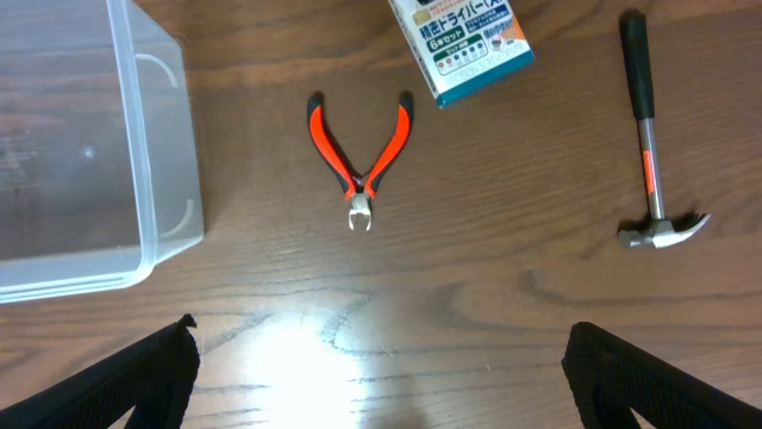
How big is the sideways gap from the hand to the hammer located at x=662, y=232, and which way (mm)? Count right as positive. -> +221
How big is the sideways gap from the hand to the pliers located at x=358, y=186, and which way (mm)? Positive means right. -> -16
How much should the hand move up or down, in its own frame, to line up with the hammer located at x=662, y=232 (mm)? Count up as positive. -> -67
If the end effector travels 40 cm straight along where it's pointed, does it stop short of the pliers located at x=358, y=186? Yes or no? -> No
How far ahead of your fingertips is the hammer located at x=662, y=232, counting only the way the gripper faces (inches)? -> 7.7
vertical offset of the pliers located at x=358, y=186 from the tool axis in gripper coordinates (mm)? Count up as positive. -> -38
